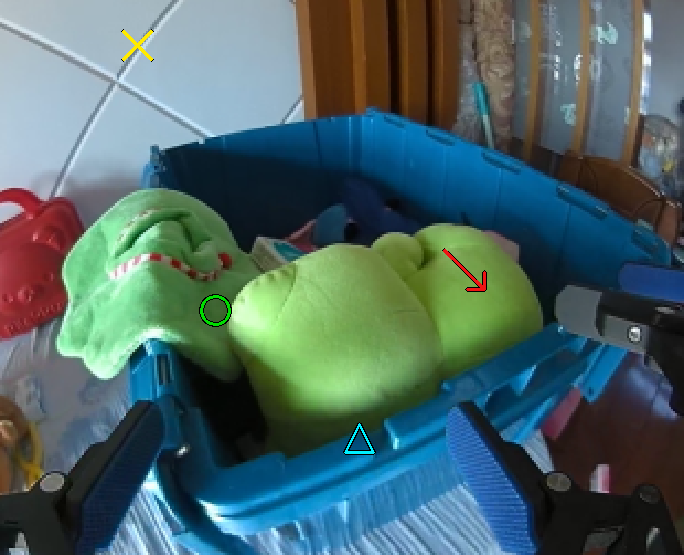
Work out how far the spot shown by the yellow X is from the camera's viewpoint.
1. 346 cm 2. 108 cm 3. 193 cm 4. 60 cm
4
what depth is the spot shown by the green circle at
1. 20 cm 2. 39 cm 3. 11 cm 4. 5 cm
1
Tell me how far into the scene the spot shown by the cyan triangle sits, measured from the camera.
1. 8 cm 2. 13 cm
2
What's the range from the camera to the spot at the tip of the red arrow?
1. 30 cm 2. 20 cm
2
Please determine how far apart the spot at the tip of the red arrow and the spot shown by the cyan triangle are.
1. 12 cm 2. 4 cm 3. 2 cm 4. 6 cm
1
